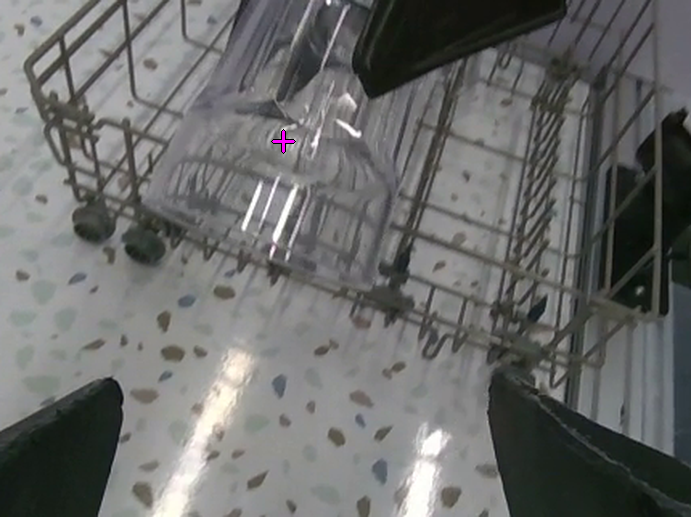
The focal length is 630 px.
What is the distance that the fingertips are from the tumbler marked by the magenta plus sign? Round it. about 0.07 m
